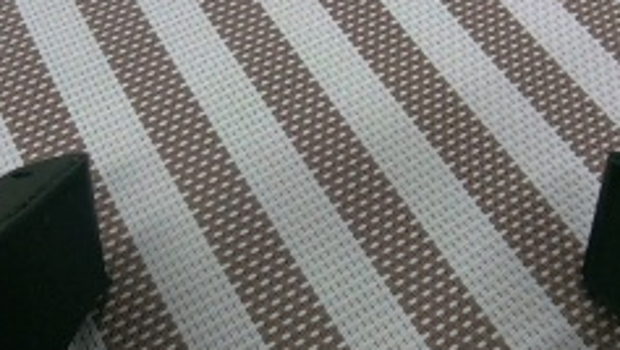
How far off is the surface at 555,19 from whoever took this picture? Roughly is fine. Approximately 12 cm.
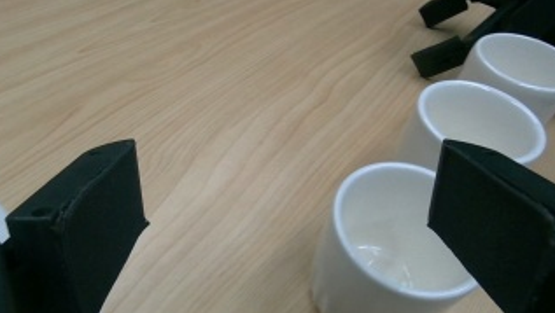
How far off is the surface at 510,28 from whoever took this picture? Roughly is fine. Approximately 30 cm.
